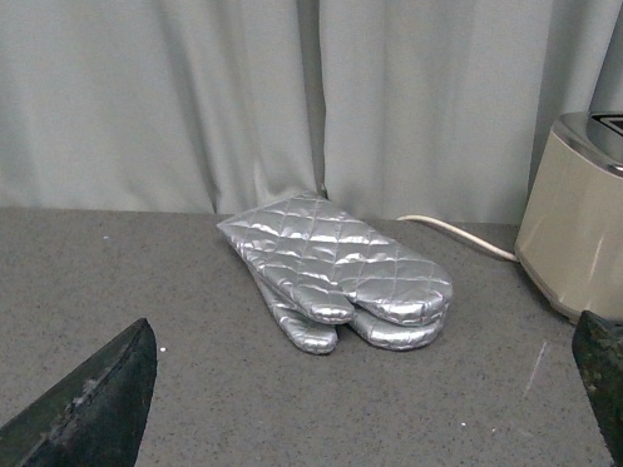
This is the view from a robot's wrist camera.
lateral correction for the toaster	Right: 26.7 centimeters
